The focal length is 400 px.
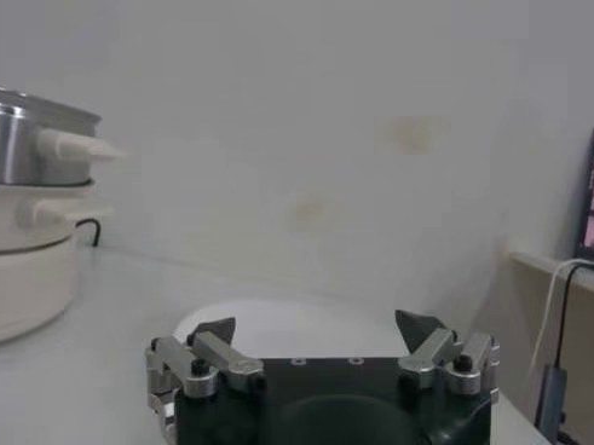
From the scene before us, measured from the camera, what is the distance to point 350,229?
0.740m

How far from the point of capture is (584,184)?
763mm

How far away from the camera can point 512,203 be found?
75.8 centimetres

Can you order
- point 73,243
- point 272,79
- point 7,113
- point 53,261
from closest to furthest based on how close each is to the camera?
point 7,113, point 53,261, point 73,243, point 272,79

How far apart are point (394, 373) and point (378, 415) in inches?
1.23

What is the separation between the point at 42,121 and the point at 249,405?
32.7cm

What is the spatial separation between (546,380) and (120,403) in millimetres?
543

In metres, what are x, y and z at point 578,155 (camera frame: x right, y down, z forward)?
(0.542, -0.129, 0.757)

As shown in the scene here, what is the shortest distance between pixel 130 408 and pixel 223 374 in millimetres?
219

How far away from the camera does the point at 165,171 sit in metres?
0.705

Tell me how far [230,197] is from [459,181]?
42.5 centimetres

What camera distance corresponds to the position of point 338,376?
0.495 ft

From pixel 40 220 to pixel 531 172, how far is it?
31.13 inches

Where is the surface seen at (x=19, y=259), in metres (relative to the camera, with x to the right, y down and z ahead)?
(-0.247, 0.033, 0.353)

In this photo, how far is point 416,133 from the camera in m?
0.729

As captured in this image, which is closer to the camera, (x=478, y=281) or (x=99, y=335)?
(x=99, y=335)

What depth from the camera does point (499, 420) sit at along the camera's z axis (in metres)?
0.420

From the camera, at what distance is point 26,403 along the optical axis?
29.7 centimetres

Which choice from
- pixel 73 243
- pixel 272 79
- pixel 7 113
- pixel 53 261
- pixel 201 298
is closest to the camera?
pixel 7 113

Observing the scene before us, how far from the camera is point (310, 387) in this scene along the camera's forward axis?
0.144m

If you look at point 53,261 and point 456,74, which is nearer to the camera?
point 53,261

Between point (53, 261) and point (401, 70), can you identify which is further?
point (401, 70)

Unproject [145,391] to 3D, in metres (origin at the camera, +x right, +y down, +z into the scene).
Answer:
(-0.131, 0.146, 0.341)
